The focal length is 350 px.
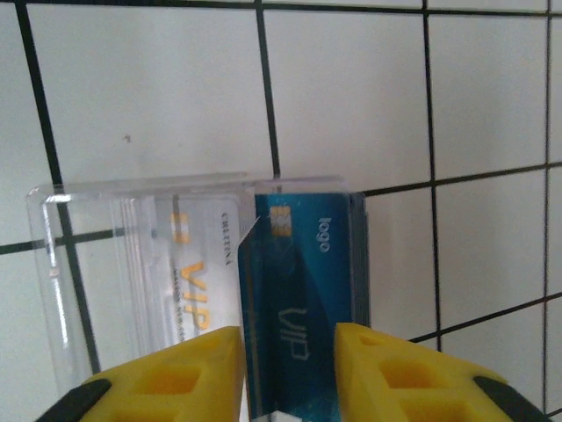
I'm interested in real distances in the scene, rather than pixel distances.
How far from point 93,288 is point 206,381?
11.8 centimetres

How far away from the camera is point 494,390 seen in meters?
0.06

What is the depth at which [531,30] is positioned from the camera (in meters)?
0.22

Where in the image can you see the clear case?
[132, 264]

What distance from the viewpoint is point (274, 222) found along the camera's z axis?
0.12m

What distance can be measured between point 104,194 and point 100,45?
6.5cm

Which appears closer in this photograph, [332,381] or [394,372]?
[394,372]

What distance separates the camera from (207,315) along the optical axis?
0.13 m

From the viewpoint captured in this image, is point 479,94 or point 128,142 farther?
point 479,94

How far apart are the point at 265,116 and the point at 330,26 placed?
6.0 cm

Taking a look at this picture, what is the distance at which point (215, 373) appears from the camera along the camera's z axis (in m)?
0.07

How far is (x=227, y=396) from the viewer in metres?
0.07

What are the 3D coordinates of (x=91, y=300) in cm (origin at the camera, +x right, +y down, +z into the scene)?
(-8.6, 3.9, 15.7)

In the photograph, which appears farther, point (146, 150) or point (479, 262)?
point (479, 262)

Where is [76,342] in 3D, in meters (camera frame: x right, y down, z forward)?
(-0.093, 0.058, 0.157)

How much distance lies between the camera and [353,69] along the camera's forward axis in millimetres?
187

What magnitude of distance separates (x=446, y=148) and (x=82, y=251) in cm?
20.8

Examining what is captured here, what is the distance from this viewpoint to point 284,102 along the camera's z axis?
17.7 cm

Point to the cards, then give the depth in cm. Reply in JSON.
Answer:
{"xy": [299, 264], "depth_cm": 12.3}
